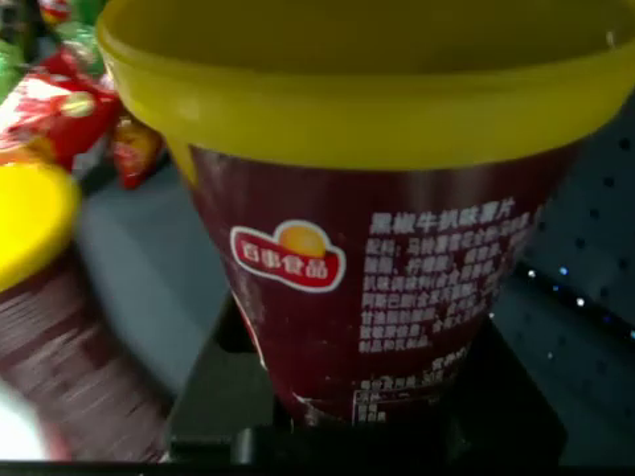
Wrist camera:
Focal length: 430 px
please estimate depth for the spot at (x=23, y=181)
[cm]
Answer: 16.0 cm
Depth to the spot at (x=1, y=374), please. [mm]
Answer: 155 mm
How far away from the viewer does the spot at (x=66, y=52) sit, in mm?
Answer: 512 mm
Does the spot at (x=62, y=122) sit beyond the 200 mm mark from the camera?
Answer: yes
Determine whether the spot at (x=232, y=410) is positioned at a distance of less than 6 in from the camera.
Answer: yes
